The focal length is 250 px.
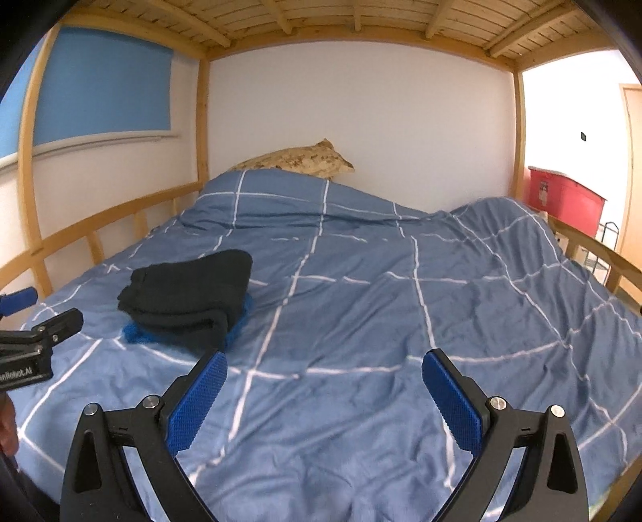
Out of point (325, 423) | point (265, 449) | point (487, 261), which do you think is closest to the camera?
point (265, 449)

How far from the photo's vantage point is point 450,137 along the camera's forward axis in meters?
1.048

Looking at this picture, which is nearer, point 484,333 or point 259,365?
point 259,365

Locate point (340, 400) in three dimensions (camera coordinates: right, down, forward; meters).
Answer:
(0.022, 0.172, 0.315)

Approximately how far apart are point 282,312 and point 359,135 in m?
1.054

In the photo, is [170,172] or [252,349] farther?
[170,172]

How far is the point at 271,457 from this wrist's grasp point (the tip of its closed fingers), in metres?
0.200

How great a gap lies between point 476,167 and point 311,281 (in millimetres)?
1181

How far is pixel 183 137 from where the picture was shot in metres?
1.121

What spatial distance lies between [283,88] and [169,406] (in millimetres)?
1465

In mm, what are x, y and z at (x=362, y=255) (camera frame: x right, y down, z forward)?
(102, -56, 658)

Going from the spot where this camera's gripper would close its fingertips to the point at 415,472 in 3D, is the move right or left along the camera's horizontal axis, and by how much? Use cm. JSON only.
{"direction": "right", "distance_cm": 10.0}

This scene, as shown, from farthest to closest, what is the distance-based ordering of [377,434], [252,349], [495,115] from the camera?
[495,115]
[252,349]
[377,434]

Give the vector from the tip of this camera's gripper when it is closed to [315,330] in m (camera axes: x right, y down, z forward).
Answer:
(-0.019, 0.063, 0.328)

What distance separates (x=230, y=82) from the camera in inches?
41.00

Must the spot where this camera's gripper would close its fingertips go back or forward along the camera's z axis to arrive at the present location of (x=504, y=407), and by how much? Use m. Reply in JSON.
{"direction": "back", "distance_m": 0.073}

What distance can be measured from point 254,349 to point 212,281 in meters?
0.137

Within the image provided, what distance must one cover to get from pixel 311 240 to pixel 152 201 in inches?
31.75

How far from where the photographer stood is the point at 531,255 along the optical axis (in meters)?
0.647

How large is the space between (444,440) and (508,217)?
101.0cm

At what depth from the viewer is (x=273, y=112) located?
1118 millimetres

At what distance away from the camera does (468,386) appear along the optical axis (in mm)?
72

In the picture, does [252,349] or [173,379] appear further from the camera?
[252,349]

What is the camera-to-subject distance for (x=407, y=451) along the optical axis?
0.228 m

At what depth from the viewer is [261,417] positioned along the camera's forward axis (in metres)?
0.278

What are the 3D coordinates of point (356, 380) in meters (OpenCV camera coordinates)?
(0.047, 0.157, 0.351)

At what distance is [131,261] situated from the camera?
63.1cm
